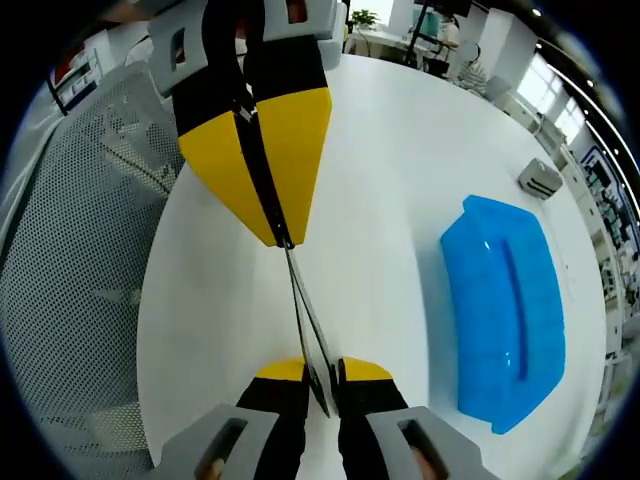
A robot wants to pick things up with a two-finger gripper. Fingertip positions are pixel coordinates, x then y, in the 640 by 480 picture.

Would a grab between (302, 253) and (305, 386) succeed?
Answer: Yes

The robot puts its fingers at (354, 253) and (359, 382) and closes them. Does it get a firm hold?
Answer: No

